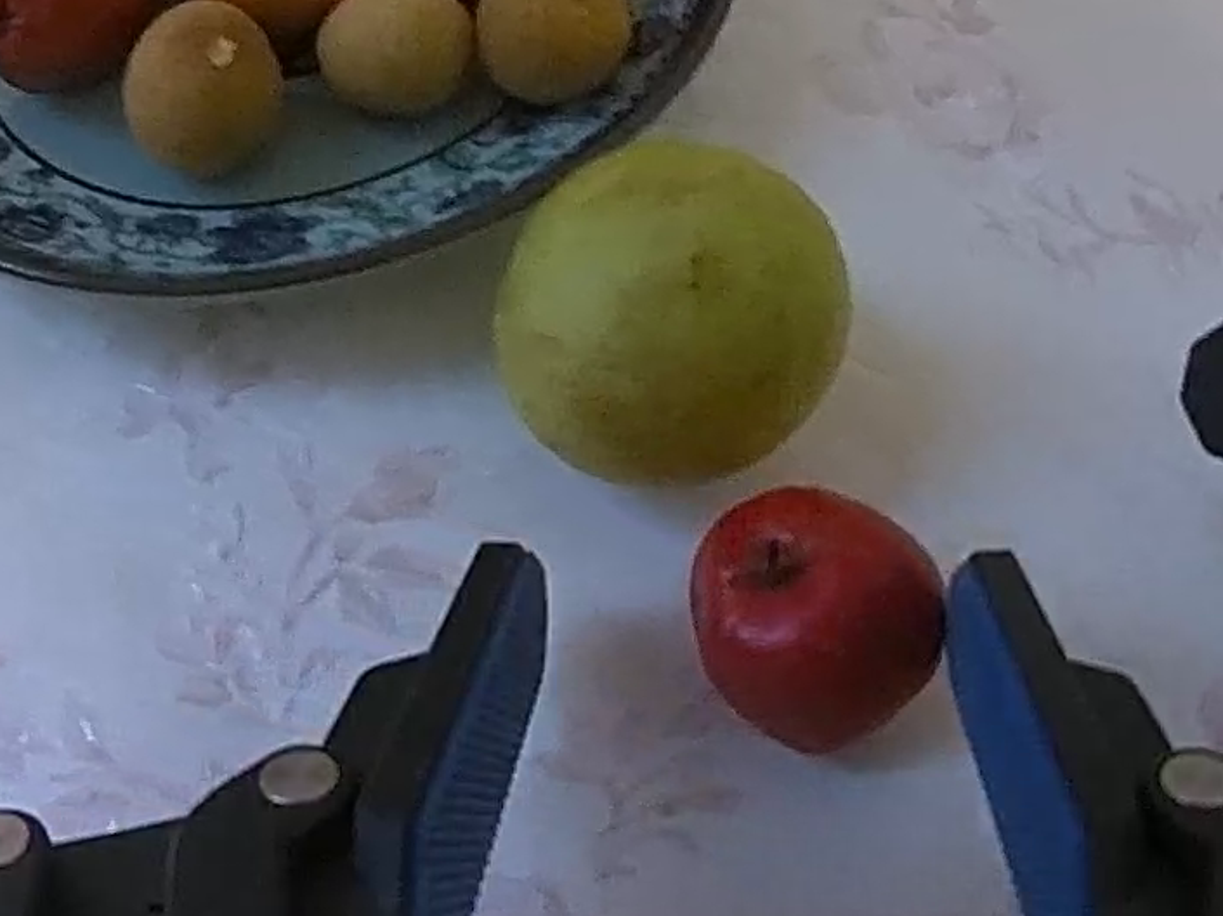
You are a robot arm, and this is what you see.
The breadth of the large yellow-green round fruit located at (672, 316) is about 4.3 centimeters.
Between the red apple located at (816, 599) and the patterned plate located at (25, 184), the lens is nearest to the red apple.
